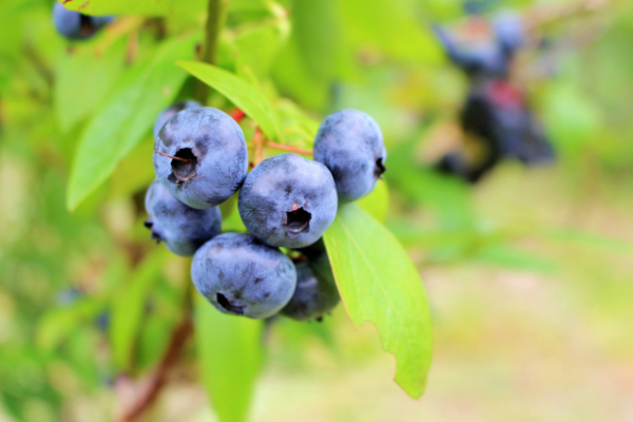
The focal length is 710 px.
[request] What's the range from the camera to the blueberry cluster at pixel (262,207)?
[reply] 10.1 centimeters.
[request] distance from camera to the blueberry at pixel (243,275)?
[reply] 10.5 centimeters.
[request] Guess how far the green leaf at pixel (382,290) is from the lens.
[reply] 10.8 centimeters.
[request] does the blueberry calyx at pixel (183,166) sit further than 4 centimeters away from the lens
(Y/N)
[reply] Y.
[request] How much extra distance from the camera does the spot at pixel (130,97) have compared with the spot at pixel (187,174)?
[reply] 2.0 centimeters.
